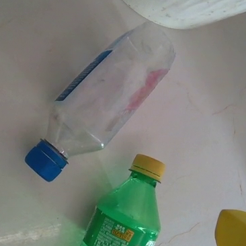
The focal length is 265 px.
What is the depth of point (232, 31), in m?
0.331
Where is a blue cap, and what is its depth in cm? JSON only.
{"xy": [46, 160], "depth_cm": 20.7}
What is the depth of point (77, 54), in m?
0.255
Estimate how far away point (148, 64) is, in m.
0.226
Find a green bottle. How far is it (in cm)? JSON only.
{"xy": [113, 241], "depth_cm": 21.5}
